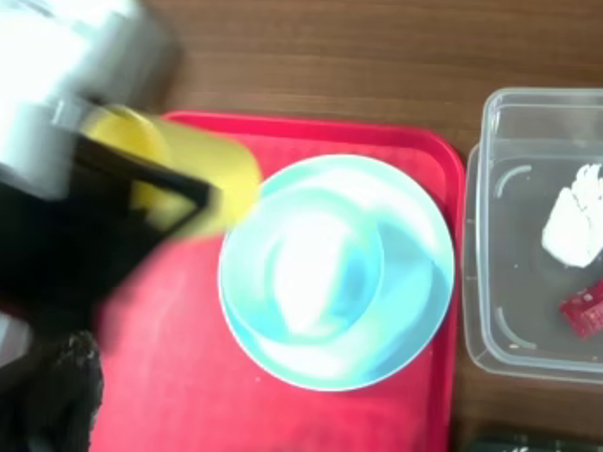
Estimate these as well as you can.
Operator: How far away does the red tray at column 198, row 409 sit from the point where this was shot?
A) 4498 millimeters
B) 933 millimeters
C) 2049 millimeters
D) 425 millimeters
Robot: D) 425 millimeters
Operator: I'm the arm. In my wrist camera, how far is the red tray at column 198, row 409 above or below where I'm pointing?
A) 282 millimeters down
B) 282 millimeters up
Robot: A) 282 millimeters down
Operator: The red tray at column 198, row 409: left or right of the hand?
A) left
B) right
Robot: A) left
